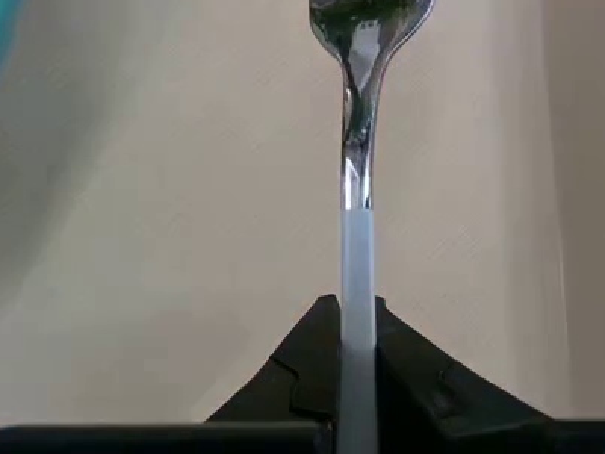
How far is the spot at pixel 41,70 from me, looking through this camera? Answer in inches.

5.1 inches.

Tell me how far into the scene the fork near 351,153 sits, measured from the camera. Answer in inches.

3.7 inches.

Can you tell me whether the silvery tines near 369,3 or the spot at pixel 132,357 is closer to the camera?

The silvery tines near 369,3.

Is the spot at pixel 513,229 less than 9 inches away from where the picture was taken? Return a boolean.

True

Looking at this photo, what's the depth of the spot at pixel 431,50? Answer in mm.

145 millimeters.

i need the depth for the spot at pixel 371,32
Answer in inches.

3.7 inches.

